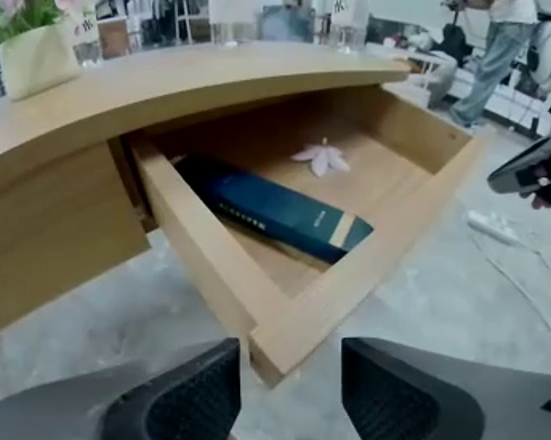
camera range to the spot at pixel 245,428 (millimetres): 331
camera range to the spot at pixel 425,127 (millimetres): 286
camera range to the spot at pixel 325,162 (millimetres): 268
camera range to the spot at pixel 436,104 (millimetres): 1938
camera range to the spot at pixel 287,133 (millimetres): 314
